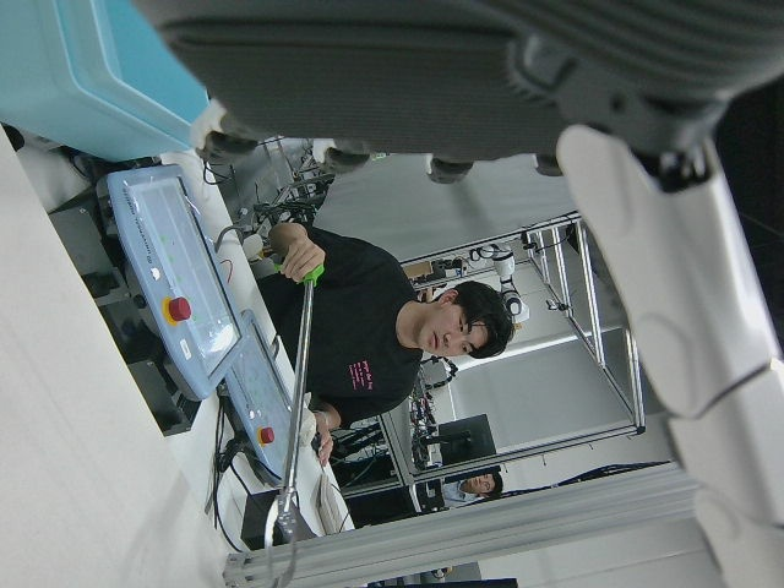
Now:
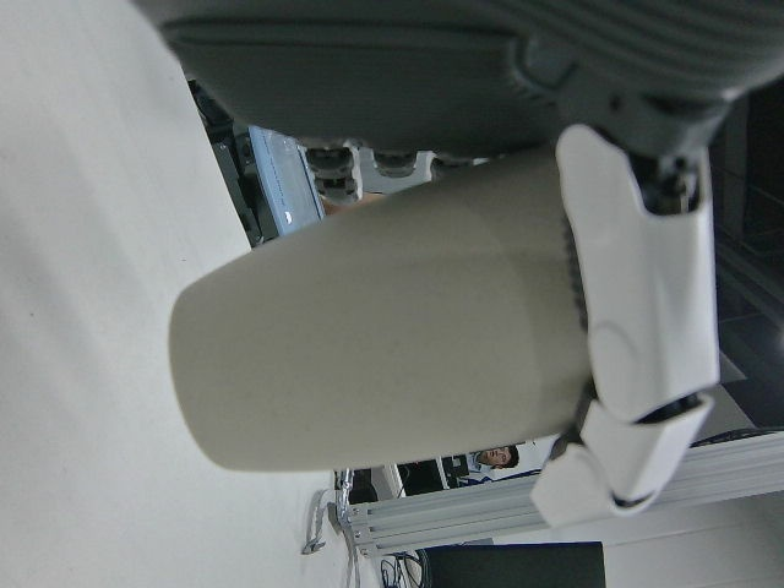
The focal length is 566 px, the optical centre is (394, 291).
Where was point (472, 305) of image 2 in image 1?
out of view
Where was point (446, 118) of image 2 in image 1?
on the gripper
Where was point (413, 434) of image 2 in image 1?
out of view
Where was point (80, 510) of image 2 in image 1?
out of view
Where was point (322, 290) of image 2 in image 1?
out of view
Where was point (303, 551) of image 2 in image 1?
out of view
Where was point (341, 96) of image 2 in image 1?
on the gripper
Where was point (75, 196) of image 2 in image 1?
out of view
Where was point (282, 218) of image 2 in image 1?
[147, 275]
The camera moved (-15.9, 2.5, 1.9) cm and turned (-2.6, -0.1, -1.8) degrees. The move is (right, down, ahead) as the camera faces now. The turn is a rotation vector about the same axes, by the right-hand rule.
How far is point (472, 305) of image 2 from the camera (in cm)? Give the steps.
In image 1: out of view, so can't triangulate
Depth by eye ≈ 10.3 cm
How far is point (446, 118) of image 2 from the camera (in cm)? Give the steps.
In image 1: it moves with the camera, so can't triangulate
Depth by eye ≈ 9.0 cm
